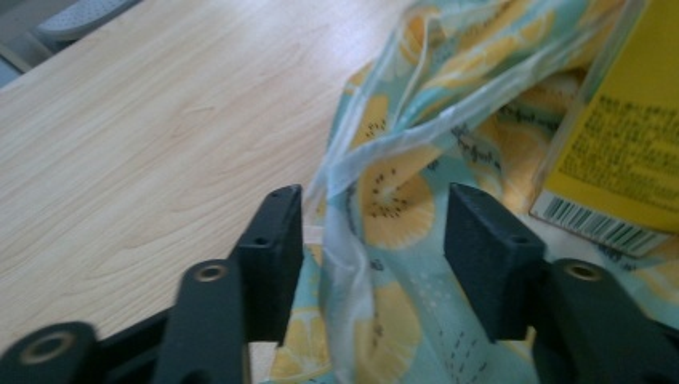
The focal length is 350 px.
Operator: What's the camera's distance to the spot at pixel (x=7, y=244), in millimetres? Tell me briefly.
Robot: The depth of the spot at pixel (x=7, y=244) is 204 mm.
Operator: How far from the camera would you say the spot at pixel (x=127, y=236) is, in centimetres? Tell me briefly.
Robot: The depth of the spot at pixel (x=127, y=236) is 18.8 cm.
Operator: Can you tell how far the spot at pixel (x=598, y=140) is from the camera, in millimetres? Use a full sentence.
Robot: Measured from the camera, the spot at pixel (x=598, y=140) is 97 mm away.
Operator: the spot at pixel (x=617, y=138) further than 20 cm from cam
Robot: nope
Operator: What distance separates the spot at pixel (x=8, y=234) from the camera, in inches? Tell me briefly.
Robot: The depth of the spot at pixel (x=8, y=234) is 8.2 in.
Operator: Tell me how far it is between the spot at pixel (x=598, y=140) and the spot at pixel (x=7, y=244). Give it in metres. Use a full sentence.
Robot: The 3D distance between the spot at pixel (x=598, y=140) and the spot at pixel (x=7, y=244) comes to 0.293 m.
